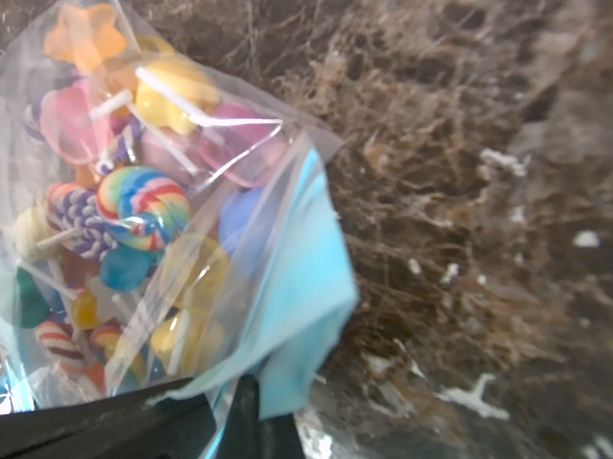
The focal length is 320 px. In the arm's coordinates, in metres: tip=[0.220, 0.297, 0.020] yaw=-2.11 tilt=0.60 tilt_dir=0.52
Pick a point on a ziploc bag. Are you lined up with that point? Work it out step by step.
Ziploc bag: at (149, 159)
Where the gripper would land if lowered straight down: (278, 369)
Offset right in the image ≈ -0.037 m
Offset up in the image ≈ 0.063 m
Image right, in the arm's axes = (cos(yaw), sin(yaw)) = (cos(-2.11), sin(-2.11)) = (-0.513, -0.858)
Image up, in the arm's axes = (-sin(yaw), cos(yaw)) = (0.858, -0.513)
Move = offset right × image right + offset up × image up = -0.037 × (-0.513, -0.858) + 0.063 × (0.858, -0.513) = (0.073, -0.001) m
Target = tip + move = (0.220, 0.297) + (0.073, -0.001) = (0.293, 0.296) m
Length of the move = √(0.073² + (-0.001)²) = 0.073 m
Lined up (within 0.02 m)? 0.073 ≥ 0.02, so no
